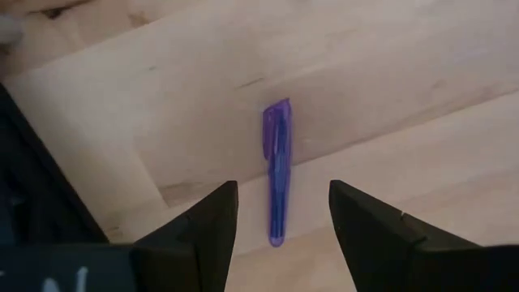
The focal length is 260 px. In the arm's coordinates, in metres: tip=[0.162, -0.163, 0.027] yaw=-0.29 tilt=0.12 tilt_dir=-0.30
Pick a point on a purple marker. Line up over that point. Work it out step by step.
Purple marker: pixel (276, 113)
Spot straight below the gripper: (272, 162)
Offset right in the image ≈ 0.002 m
Offset up in the image ≈ 0.026 m
Image right, in the arm's axes = (cos(yaw), sin(yaw)) = (cos(-0.29), sin(-0.29)) = (0.958, -0.286)
Image up, in the arm's axes = (-sin(yaw), cos(yaw)) = (0.286, 0.958)
Move = offset right × image right + offset up × image up = 0.002 × (0.958, -0.286) + 0.026 × (0.286, 0.958) = (0.009, 0.024) m
New position = tip + move = (0.162, -0.163) + (0.009, 0.024) = (0.171, -0.139) m
Length of the move = √(0.009² + 0.024²) = 0.026 m
Lined up to begin with (within 0.02 m)? 0.026 ≥ 0.02, so no
